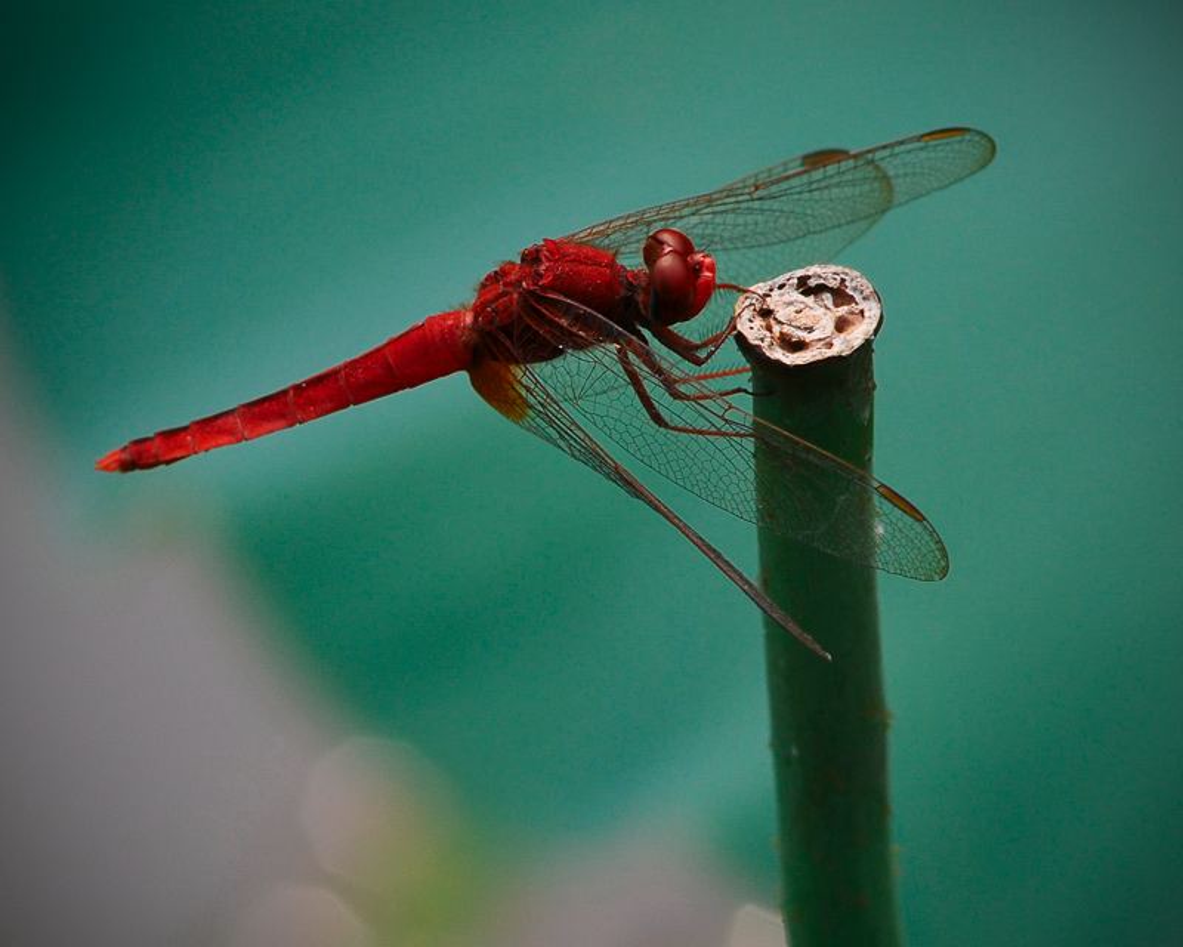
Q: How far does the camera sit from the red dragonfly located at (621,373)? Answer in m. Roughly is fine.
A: 0.07 m.
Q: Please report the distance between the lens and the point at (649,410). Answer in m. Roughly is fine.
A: 0.07 m.
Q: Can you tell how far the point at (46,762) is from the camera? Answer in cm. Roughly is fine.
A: 10 cm.
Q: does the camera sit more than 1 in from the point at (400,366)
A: Yes.
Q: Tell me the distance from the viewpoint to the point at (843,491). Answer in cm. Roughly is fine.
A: 6 cm.
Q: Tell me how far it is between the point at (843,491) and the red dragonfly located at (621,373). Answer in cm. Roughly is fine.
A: 2 cm.
